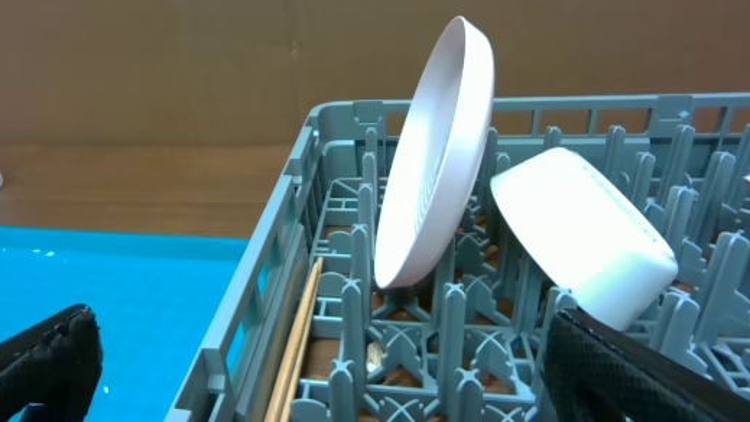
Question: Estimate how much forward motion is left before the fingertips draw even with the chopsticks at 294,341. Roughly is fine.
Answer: 15 cm

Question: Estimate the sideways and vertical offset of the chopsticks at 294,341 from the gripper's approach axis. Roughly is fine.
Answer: 2 cm to the left, 15 cm down

